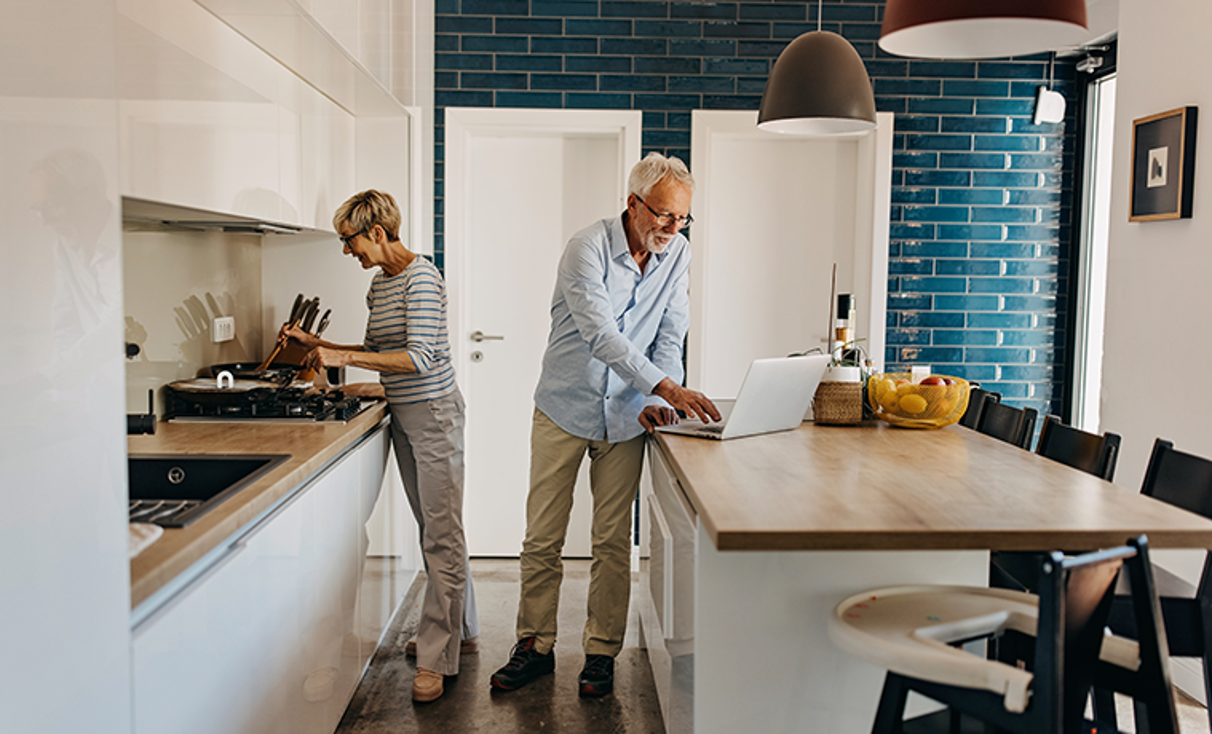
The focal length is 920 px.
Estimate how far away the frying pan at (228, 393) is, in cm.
277.1
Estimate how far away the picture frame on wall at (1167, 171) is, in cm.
307.0
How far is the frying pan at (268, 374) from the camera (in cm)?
314.6
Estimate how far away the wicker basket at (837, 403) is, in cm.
271.3
